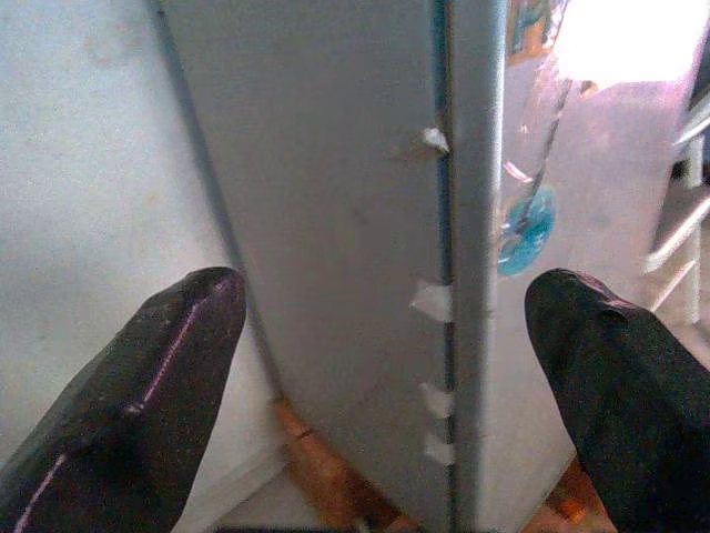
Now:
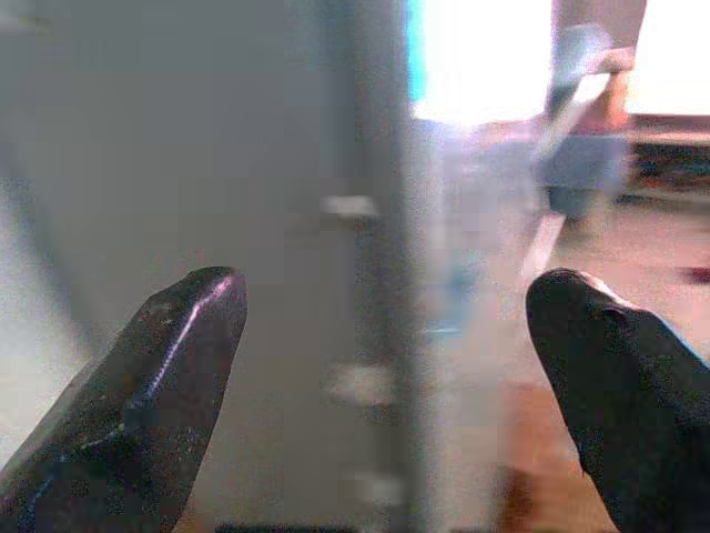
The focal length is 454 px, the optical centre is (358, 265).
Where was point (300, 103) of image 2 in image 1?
[396, 55]
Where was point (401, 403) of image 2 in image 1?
[467, 322]
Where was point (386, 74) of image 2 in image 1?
[465, 30]
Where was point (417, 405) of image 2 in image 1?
[482, 326]
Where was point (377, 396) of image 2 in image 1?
[448, 314]
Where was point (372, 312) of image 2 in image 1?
[446, 238]
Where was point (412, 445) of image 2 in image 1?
[475, 362]
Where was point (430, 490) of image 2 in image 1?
[492, 407]
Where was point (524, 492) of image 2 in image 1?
hidden
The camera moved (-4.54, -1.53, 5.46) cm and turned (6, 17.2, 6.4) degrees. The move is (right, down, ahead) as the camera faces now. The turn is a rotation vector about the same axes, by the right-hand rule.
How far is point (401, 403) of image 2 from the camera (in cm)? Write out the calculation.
In image 1: (467, 322)
Lens distortion: small
Without the rotation = (467, 322) rotated by (-6, -17.2, -6.4) degrees = (338, 364)
Disparity in x = 338 - 401 = -63 px
Pixels from centre = 338 - 358 = -20 px
Depth = (focal length * move right - pixels from centre * move ahead) / disparity = (454 * (-4.54) - (-20) * 5.46) / (-63) = (-2061.16 - (-109.2)) / (-63) = -1951.96 / (-63) = 31.0 cm
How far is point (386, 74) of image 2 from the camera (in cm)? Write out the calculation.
In image 1: (465, 30)
Lens distortion: small
Without the rotation = (465, 30) rotated by (-6, -17.2, -6.4) degrees = (303, 88)
Disparity in x = 303 - 386 = -83 px
Pixels from centre = 303 - 358 = -55 px
Depth = (focal length * move right - pixels from centre * move ahead) / disparity = (454 * (-4.54) - (-55) * 5.46) / (-83) = (-2061.16 - (-300.3)) / (-83) = -1760.86 / (-83) = 21.2 cm
